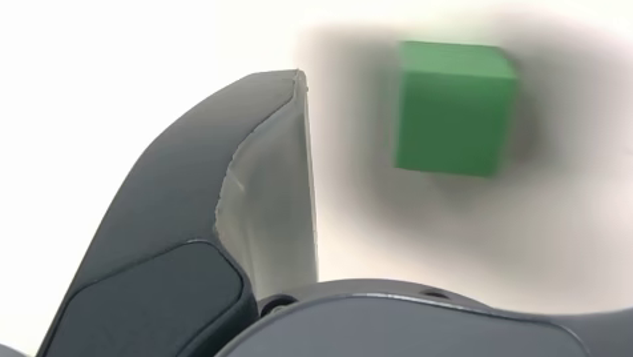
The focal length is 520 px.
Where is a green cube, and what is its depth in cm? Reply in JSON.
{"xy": [458, 88], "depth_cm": 18.1}
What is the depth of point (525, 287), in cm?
25.8
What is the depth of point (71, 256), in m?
0.307
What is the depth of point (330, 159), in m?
0.248
